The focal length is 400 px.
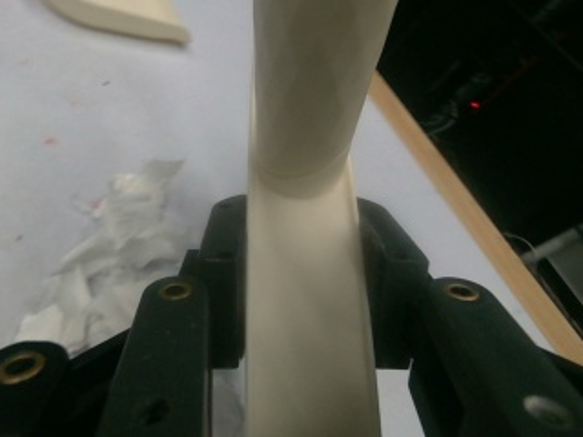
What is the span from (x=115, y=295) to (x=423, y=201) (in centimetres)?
27.1

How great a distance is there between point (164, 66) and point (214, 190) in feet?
0.366

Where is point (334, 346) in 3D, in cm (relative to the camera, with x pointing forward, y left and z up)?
(7.9, -0.8, -2.5)

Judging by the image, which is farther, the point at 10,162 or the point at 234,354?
the point at 10,162

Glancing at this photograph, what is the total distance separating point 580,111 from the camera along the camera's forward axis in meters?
1.483

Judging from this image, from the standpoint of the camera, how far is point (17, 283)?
0.491 ft

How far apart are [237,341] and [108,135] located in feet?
0.587

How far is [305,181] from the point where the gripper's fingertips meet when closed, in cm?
2.2

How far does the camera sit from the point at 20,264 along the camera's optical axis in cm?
15.5

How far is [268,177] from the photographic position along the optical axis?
0.325 ft

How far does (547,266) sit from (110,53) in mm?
1637

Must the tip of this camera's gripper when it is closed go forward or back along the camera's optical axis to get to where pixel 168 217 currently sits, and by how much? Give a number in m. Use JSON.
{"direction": "forward", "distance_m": 0.093}

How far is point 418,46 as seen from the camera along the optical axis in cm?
144.8

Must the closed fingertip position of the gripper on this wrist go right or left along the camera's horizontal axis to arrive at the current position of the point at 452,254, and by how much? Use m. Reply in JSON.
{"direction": "right", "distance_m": 0.129}

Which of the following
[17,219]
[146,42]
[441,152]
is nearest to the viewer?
[17,219]

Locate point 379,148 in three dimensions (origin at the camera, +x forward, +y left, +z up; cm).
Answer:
(37.0, -8.0, 6.4)

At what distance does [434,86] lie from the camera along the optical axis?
1674 millimetres

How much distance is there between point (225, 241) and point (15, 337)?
4.33 inches

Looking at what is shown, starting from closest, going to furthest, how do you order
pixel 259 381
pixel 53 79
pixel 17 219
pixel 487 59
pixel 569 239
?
1. pixel 259 381
2. pixel 17 219
3. pixel 53 79
4. pixel 569 239
5. pixel 487 59

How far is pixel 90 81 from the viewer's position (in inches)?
9.17

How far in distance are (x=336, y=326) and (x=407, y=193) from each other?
283 mm

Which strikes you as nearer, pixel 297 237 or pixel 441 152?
pixel 297 237

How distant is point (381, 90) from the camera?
0.495m

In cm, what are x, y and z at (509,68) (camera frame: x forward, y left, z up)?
(172.0, -91.1, 63.2)

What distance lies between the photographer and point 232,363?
8.0cm

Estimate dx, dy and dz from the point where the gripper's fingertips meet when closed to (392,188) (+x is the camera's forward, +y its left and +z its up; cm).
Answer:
(22.7, -8.4, 3.2)

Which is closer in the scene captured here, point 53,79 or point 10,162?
point 10,162
